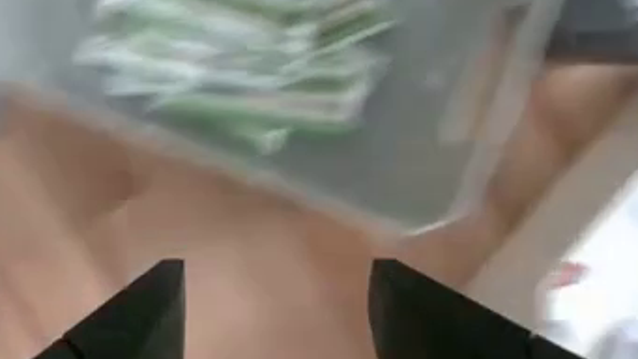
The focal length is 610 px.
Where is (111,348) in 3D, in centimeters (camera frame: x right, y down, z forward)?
(-2.4, 2.0, 6.8)

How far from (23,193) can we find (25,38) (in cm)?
7.1

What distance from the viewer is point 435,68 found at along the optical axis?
0.28 m

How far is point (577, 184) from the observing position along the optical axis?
1.025 ft

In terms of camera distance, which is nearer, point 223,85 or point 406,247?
point 223,85

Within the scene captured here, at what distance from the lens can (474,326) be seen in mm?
81

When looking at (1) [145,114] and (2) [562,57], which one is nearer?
(1) [145,114]

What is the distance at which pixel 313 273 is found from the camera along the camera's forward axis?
29.9cm

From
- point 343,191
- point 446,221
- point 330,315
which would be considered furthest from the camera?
point 330,315

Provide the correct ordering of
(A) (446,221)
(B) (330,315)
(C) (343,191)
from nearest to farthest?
(A) (446,221) < (C) (343,191) < (B) (330,315)

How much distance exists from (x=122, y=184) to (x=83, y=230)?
0.094ft

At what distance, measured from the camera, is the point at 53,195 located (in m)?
0.27

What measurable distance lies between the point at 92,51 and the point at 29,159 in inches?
2.29

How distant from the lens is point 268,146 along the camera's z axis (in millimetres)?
278

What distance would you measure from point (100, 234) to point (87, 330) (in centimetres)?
21.3

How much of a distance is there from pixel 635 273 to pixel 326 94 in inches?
6.40

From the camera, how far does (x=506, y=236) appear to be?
319 millimetres

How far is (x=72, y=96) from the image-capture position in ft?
0.87

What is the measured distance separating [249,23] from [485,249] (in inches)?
6.33

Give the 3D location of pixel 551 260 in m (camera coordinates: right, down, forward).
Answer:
(0.103, 0.037, 0.294)

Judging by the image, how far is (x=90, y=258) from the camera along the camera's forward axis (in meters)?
0.27

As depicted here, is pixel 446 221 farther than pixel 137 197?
No

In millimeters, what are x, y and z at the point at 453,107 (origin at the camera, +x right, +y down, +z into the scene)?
(51, -28, 246)
